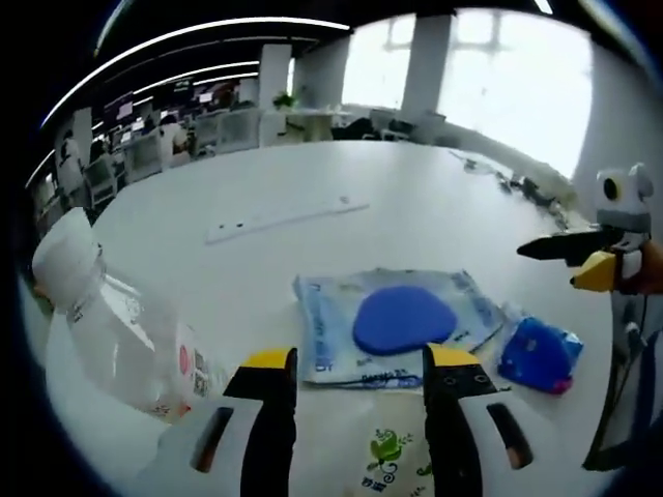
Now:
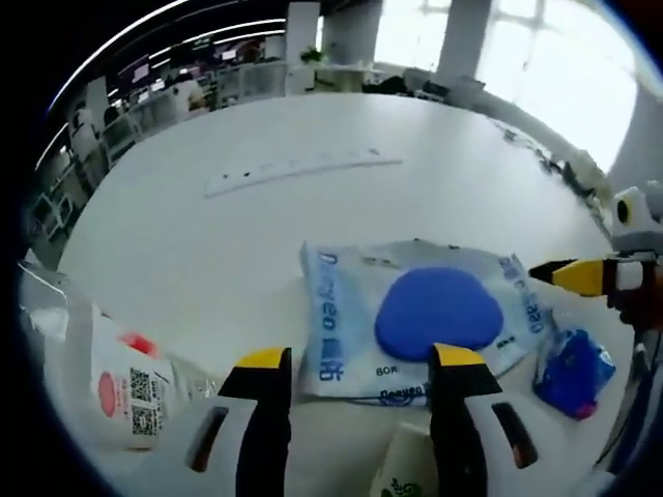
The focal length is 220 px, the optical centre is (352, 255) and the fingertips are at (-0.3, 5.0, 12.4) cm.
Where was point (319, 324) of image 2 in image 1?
[313, 331]
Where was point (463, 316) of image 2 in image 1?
[421, 319]
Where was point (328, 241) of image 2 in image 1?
[312, 274]
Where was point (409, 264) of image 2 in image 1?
[374, 287]
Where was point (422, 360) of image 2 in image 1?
[391, 354]
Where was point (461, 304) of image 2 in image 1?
[418, 311]
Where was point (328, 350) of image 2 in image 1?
[320, 350]
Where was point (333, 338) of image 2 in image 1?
[323, 341]
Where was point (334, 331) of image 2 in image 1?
[323, 337]
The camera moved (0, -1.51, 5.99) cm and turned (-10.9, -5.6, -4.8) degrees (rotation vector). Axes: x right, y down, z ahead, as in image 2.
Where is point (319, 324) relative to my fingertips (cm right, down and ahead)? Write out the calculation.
In image 1: (313, 331)
Lens distortion: small
With the camera's turn undone = (313, 331) rotated by (10.9, 5.6, 4.8) degrees = (332, 283)
Disparity in y = 283 - 324 = -41 px
Pixels from centre = 283 - 255 = 28 px
Depth = (focal length * move down - pixels from centre * move ahead) / disparity = (220 * (-1.51) - 28 * 5.99) / (-41) = (-332.2 - 167.72) / (-41) = -499.92 / (-41) = 12.2 cm
Right of the camera: about -1.9 cm
Down from the camera: about 4.0 cm
Offset = (right, down, depth) - fingertips = (-1.9, 4.0, 12.2) - (-0.3, 5.0, 12.4) = (-1.6, -1.0, -0.2) cm
Between the fingers? maybe
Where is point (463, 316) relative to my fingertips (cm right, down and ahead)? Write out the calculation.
In image 1: (421, 319)
Lens distortion: significant, but it mostly cancels in the depth
With the camera's turn undone = (421, 319) rotated by (10.9, 5.6, 4.8) degrees = (438, 283)
Disparity in y = 283 - 316 = -33 px
Pixels from centre = 283 - 255 = 28 px
Depth = (focal length * move down - pixels from centre * move ahead) / disparity = (220 * (-1.51) - 28 * 5.99) / (-33) = (-332.2 - 167.72) / (-33) = -499.92 / (-33) = 15.1 cm
Right of the camera: about 8.6 cm
Down from the camera: about 4.7 cm
Offset = (right, down, depth) - fingertips = (8.6, 4.7, 15.1) - (-0.3, 5.0, 12.4) = (8.9, -0.3, 2.7) cm
Between the fingers? no
